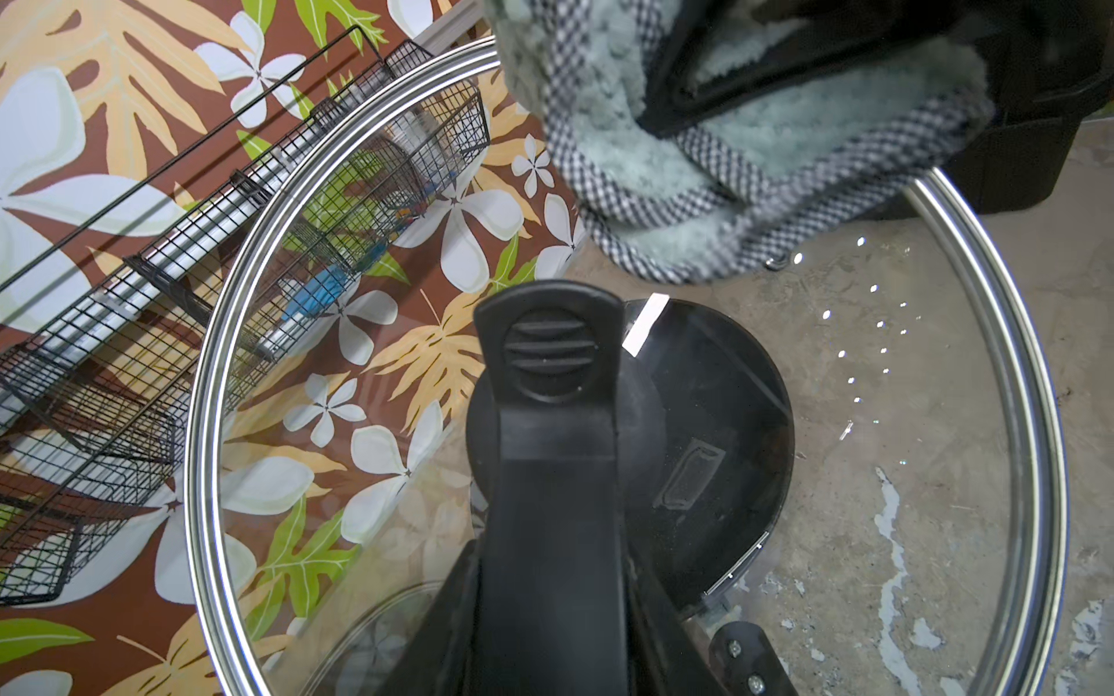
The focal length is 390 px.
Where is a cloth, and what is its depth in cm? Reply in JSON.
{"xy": [698, 204], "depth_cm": 11.8}
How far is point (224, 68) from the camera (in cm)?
41.5
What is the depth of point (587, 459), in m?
0.09
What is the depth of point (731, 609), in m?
0.31
